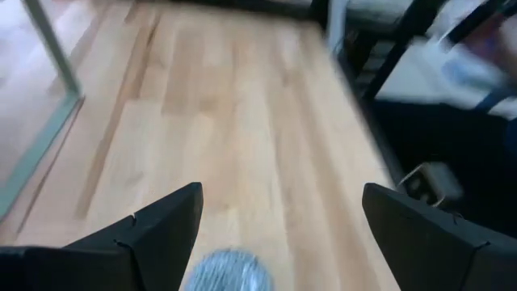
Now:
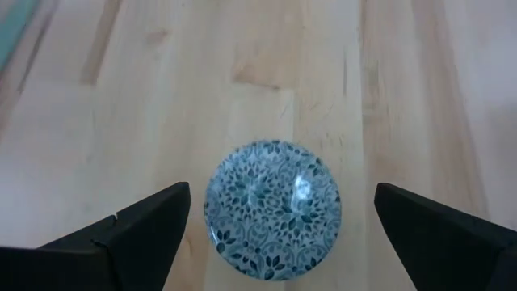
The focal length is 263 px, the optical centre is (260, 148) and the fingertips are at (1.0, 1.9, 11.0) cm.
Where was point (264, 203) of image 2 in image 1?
out of view
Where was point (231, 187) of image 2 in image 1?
[201, 287]
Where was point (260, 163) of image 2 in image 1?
[218, 267]
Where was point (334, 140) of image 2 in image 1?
[267, 241]
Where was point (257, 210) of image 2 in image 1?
out of view
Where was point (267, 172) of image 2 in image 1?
[225, 272]
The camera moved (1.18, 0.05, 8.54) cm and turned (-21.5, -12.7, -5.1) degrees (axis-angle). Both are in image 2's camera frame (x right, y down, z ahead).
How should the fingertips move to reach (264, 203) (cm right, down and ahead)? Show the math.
Match in image 1: out of view, so can't triangulate
Depth: about 12.2 cm
Right of the camera = (x - centre x) * depth / focal length = (264 - 260) * 12.2 / 263 = 0.2 cm
Down from the camera = (y - centre y) * depth / focal length = (203 - 148) * 12.2 / 263 = 2.6 cm
From the fingertips = (right, down, depth) - fingertips = (0.2, 2.6, 12.2) - (1.0, 1.9, 11.0) = (-0.8, 0.7, 1.2) cm
Would the fingertips close on that exact spot? maybe
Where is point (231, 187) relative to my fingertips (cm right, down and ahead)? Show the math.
Match in image 1: (201, 287)
Lens distortion: small
Corrected for the turn = (201, 287) rotated by (21.5, 12.7, 5.1) degrees = (257, 173)
Parallax in x = 257 - 231 = 26 px
Pixels from centre = 257 - 260 = -3 px
Depth = (focal length * move right - pixels from centre * move ahead) / parallax = (263 * 1.18 - (-3) * 8.54) / 26 = (310.34 - (-25.62)) / 26 = 335.96 / 26 = 12.9 cm
Right of the camera = (x - centre x) * depth / focal length = (231 - 260) * 12.9 / 263 = -1.4 cm
Down from the camera = (y - centre y) * depth / focal length = (187 - 148) * 12.9 / 263 = 1.9 cm
From the fingertips = (right, down, depth) - fingertips = (-1.4, 1.9, 12.9) - (1.0, 1.9, 11.0) = (-2.4, 0.0, 1.9) cm
Would the fingertips close on that exact spot? no
